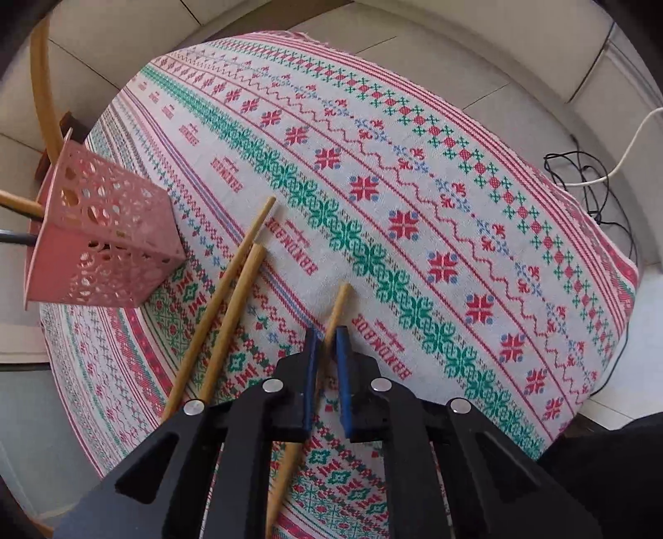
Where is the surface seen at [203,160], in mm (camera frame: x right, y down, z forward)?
(-94, -86, 164)

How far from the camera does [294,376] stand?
3.41 inches

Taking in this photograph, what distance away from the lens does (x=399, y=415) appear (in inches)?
2.49

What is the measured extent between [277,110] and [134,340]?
0.212 meters

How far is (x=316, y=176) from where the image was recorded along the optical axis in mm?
140

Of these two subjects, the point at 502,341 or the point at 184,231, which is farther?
the point at 184,231

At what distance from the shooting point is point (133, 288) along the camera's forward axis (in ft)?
0.461

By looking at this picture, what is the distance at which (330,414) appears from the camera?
0.123m

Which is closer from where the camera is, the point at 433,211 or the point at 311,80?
the point at 433,211

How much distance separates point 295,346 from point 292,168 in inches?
4.04

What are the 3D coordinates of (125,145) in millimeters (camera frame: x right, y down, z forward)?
(-246, -157, 207)

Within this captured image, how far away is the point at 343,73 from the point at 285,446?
252 millimetres

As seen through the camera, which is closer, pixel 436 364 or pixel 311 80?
pixel 436 364

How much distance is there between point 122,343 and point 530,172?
0.335m

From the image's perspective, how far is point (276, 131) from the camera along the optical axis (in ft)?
0.494

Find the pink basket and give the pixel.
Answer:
(104,232)

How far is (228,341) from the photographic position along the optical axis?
0.137m

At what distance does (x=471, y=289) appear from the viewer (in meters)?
0.114
